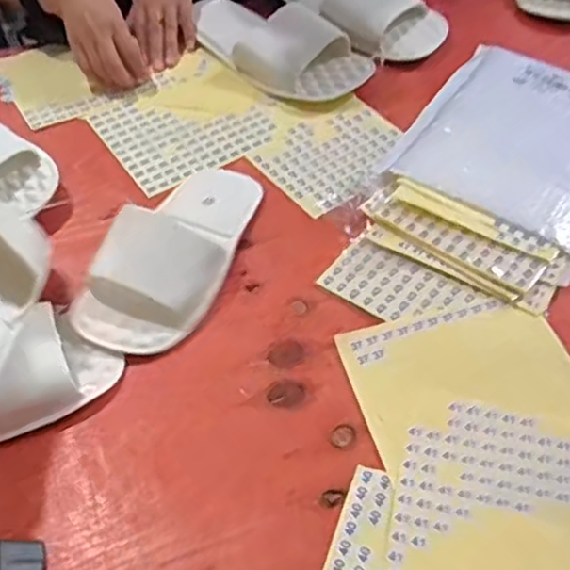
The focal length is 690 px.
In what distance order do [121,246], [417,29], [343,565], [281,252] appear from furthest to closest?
[417,29], [281,252], [121,246], [343,565]

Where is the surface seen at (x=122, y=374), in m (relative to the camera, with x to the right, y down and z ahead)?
(-0.132, 0.073, 0.563)

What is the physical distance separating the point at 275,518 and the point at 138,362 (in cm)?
17.7

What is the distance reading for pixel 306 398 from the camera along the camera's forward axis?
0.551 m

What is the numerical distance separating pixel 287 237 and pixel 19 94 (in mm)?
378

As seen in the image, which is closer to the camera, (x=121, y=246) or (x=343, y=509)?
(x=343, y=509)

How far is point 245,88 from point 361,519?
0.523m

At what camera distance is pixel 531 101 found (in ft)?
2.482

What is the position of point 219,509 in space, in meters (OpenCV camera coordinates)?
(-0.047, 0.160, 0.487)

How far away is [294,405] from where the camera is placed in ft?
1.785

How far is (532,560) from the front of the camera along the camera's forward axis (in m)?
0.463

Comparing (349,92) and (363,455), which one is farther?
(349,92)

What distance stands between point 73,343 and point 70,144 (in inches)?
11.15

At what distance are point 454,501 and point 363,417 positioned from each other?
0.306ft

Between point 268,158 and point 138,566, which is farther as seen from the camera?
point 268,158

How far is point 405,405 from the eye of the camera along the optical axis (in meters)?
0.545

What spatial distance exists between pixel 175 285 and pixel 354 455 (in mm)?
202

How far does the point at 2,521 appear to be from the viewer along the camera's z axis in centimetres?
48.9

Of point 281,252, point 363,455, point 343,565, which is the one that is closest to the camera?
point 343,565

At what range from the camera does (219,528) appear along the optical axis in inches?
18.87

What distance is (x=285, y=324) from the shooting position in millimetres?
600

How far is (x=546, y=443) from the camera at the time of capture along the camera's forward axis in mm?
518

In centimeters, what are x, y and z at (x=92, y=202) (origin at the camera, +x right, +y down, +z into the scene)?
(-19.0, -8.1, 69.7)
